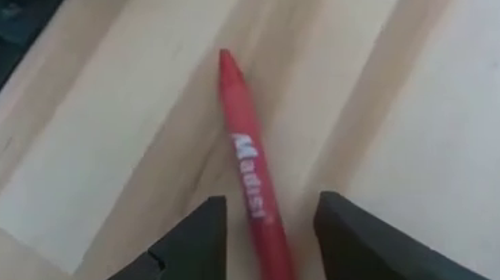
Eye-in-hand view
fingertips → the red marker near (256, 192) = 0.3 inches
